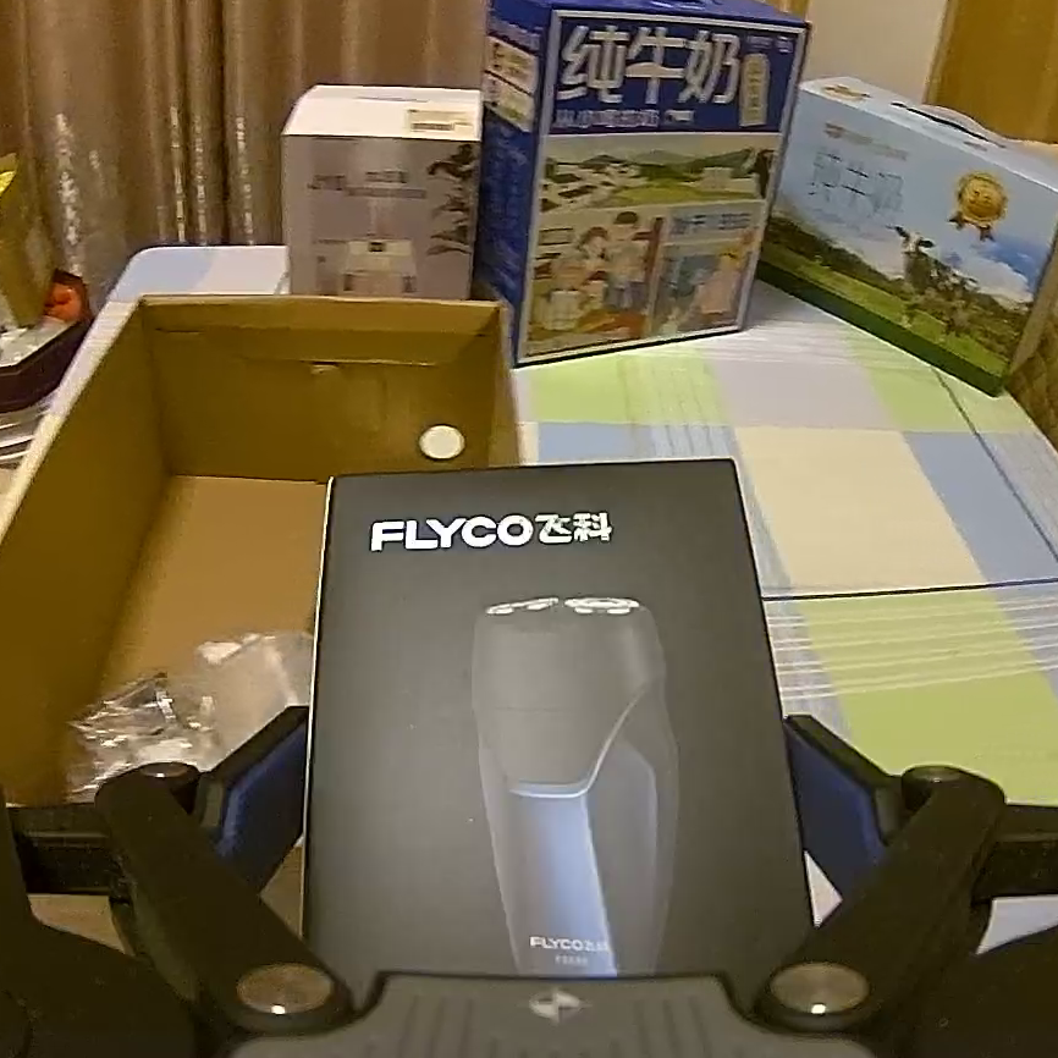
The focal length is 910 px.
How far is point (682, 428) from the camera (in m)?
0.657
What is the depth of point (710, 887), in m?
0.124
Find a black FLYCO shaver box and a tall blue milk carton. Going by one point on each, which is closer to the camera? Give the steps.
Black FLYCO shaver box: at (547, 771), depth ≈ 13.4 cm
Tall blue milk carton: at (635, 110), depth ≈ 59.0 cm
Compare the depths: 13.4 < 59.0
Closer: black FLYCO shaver box
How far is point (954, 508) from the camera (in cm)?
61.8
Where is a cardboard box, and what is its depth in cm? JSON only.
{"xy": [914, 225], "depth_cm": 72.8}
